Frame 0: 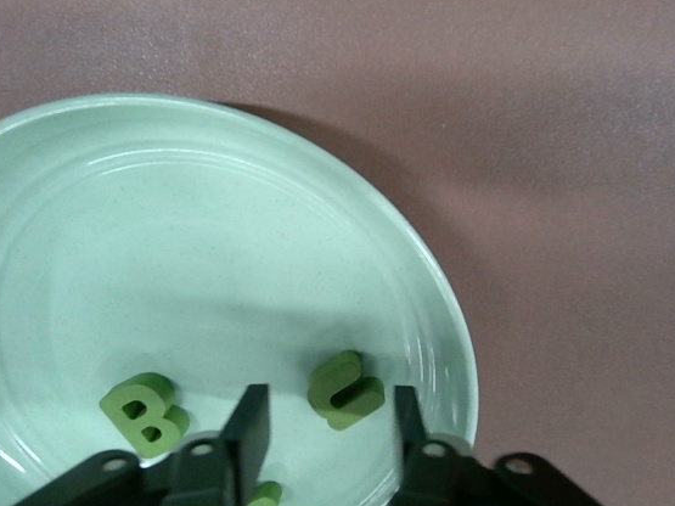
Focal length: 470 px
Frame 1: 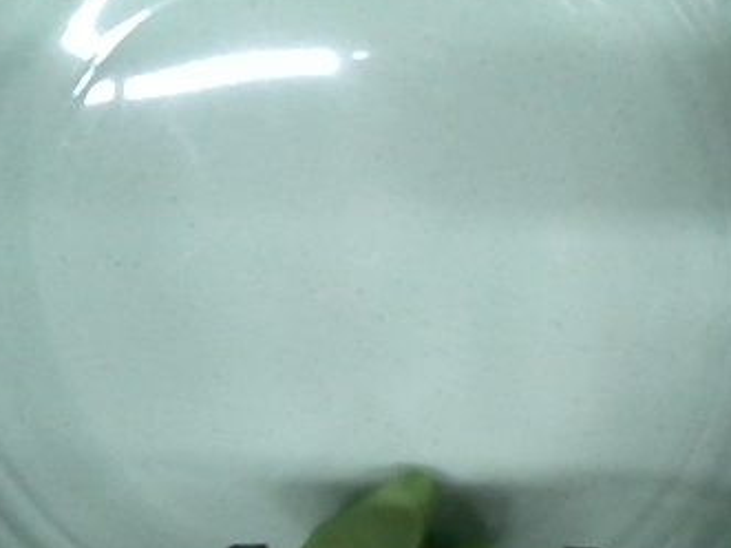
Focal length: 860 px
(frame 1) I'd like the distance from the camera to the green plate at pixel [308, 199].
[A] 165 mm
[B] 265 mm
[A]
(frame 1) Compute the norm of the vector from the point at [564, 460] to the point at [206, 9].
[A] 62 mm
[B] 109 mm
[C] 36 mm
[B]
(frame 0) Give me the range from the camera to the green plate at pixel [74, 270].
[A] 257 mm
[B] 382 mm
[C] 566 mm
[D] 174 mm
[D]
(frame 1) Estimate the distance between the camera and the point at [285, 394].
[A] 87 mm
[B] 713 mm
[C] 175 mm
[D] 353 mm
[C]
